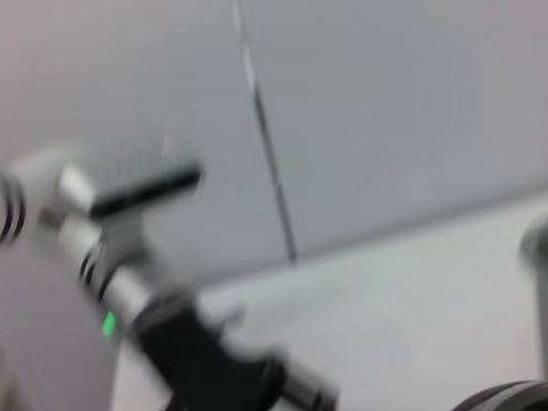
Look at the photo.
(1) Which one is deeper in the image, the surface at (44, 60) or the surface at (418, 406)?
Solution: The surface at (44, 60) lies farther out.
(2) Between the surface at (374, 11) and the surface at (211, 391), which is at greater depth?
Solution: My answer is the surface at (374, 11).
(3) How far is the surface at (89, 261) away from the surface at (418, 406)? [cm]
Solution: About 31.0 centimetres.
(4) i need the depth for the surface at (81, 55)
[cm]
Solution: Roughly 73.5 centimetres from the viewpoint.
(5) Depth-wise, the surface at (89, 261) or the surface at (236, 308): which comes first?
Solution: The surface at (89, 261) is the nearer one.
